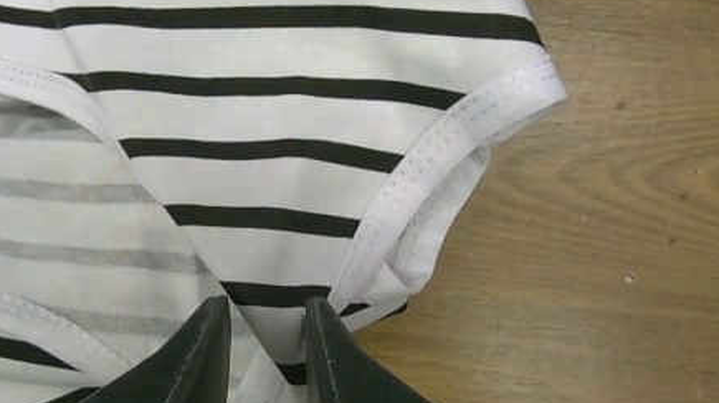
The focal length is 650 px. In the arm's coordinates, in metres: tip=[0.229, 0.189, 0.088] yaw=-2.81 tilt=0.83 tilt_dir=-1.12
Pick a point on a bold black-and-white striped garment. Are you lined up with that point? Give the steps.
Bold black-and-white striped garment: at (281, 15)
Going straight down, the gripper lands at: (270, 310)
Error right in the picture ≈ 0.002 m
Error up in the picture ≈ 0.071 m
Picture right, in the arm's axes = (cos(yaw), sin(yaw)) = (cos(-2.81), sin(-2.81)) = (-0.946, -0.326)
Picture up, in the arm's axes = (-sin(yaw), cos(yaw)) = (0.326, -0.946)
Move = error right * picture right + error up * picture up = 0.002 * (-0.946, -0.326) + 0.071 * (0.326, -0.946) = (0.021, -0.068) m
Goal = tip + move = (0.229, 0.189) + (0.021, -0.068) = (0.250, 0.121) m
Length of the move = sqrt(0.021^2 + (-0.068)^2) = 0.071 m
Lined up (within 0.02 m)? 0.071 >= 0.02, so no
